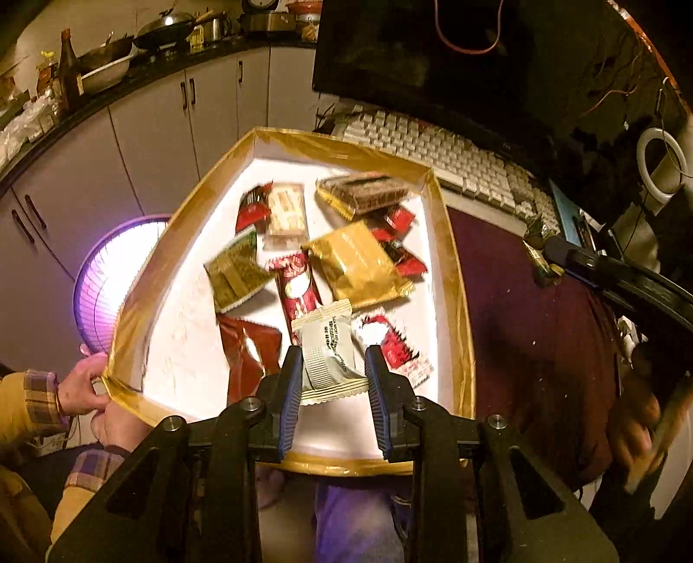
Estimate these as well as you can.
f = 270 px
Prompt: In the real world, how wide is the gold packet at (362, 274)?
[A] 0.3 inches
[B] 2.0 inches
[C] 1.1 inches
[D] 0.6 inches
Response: B

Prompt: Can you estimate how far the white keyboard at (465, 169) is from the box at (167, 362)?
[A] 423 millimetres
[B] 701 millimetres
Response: A

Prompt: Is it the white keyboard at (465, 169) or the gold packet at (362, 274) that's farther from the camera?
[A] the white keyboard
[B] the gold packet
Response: A

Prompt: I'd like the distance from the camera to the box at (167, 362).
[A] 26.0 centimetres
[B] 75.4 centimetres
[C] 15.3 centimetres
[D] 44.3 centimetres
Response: C

